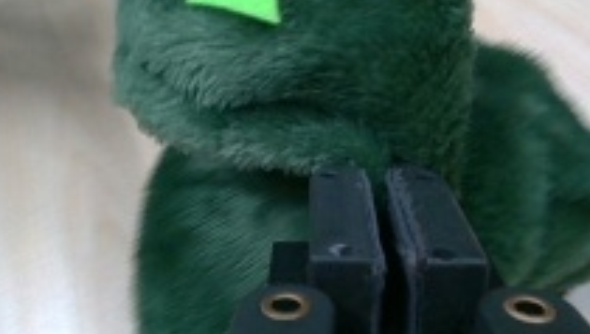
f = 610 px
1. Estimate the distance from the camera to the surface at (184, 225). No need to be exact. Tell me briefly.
Somewhere near 12 centimeters.
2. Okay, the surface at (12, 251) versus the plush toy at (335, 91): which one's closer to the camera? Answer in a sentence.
I'd say the plush toy at (335, 91).
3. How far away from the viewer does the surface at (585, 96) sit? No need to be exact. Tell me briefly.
Close to 24 centimeters.
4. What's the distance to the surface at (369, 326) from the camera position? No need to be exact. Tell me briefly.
Close to 7 centimeters.
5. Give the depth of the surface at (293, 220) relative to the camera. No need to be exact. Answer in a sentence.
The camera is 11 centimeters from the surface at (293, 220).
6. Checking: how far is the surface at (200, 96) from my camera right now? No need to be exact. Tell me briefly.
Approximately 10 centimeters.
